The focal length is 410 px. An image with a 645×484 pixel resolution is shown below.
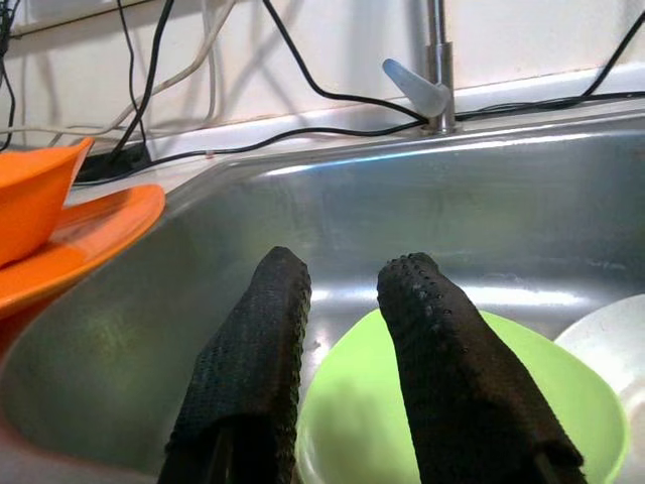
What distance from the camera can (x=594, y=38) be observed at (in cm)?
41.8

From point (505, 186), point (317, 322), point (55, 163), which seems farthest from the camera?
point (317, 322)

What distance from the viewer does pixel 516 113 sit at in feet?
1.478

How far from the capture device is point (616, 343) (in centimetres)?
31.4

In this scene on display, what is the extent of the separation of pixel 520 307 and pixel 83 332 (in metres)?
0.385

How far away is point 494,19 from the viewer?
0.430m

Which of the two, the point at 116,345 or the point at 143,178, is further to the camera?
the point at 143,178

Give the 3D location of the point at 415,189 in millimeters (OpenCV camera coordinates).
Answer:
(95, -46, 423)

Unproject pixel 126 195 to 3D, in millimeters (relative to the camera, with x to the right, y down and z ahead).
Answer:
(-175, -33, 351)

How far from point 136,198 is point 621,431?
1.263 feet

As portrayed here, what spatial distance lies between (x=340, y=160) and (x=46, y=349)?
306 mm

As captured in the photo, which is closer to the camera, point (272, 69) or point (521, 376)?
point (521, 376)

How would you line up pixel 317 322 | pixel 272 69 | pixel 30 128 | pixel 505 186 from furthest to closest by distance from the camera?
pixel 30 128 → pixel 272 69 → pixel 317 322 → pixel 505 186

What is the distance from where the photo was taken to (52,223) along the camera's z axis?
10.83 inches

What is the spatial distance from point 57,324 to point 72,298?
1.8 centimetres

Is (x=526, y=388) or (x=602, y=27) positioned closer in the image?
(x=526, y=388)

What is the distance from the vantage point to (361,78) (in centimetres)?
48.9

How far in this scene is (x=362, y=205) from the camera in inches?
17.34

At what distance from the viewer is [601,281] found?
15.26 inches

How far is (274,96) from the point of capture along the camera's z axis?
0.525m

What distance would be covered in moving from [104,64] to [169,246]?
363mm

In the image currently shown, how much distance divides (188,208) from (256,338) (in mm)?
337

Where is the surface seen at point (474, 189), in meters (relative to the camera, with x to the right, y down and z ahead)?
(0.151, -0.045, 0.408)
